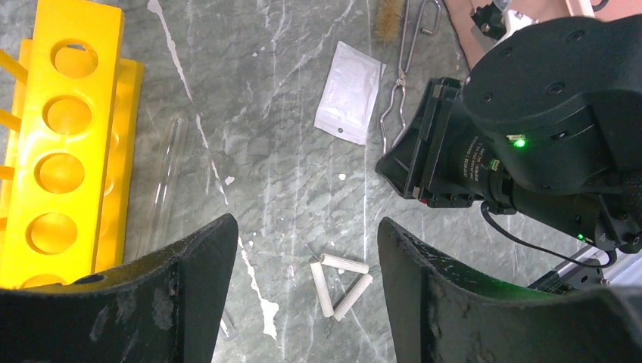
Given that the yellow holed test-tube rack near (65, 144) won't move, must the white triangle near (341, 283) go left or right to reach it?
Left.
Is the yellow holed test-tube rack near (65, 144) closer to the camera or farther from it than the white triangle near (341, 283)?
Closer.
